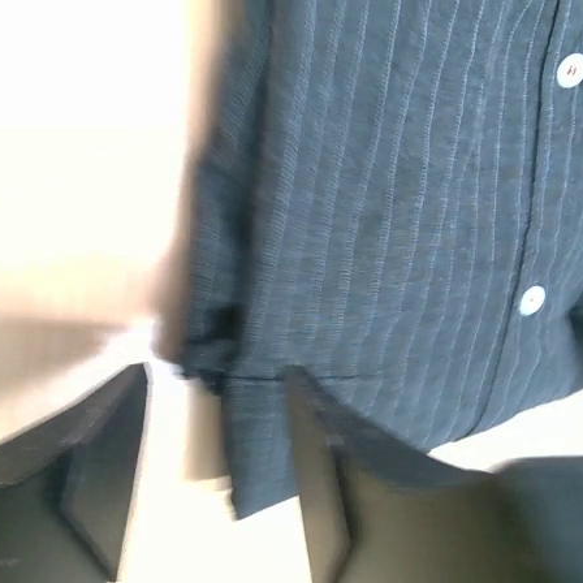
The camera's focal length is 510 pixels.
If you stood beside the camera facing the same way as the lens, which side is the fabric seen at [406, 172] on, left or right?
=> Right.
Suppose the pale button seen at [571, 72] was the goal and the gripper had been traveling to the right as the camera sees it. Has it overshot or stopped short?
=> Stopped short.
Would it be wrong to say the part of the fabric seen at [406, 172] is in the right half of the picture?
=> No.
